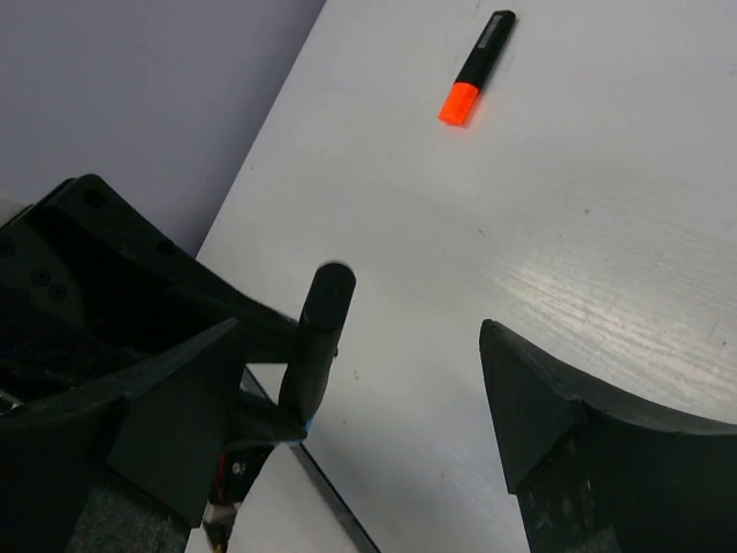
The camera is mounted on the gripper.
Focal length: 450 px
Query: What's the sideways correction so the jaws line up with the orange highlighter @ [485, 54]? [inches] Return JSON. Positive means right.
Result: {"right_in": 3.7}
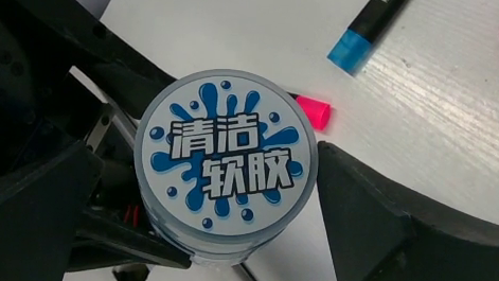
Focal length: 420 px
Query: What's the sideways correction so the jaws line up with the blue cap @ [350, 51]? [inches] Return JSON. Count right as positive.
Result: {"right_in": 4.8}
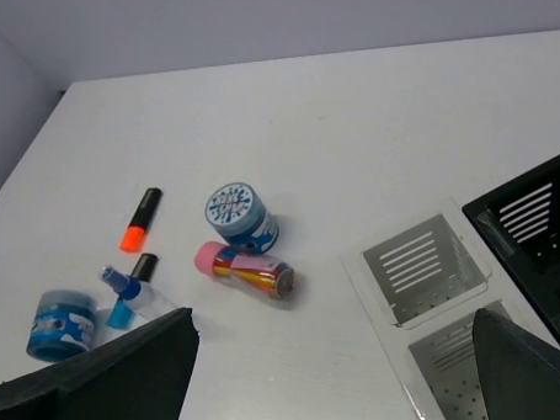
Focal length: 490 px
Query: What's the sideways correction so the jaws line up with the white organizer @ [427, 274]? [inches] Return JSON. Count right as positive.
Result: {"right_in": 2.9}
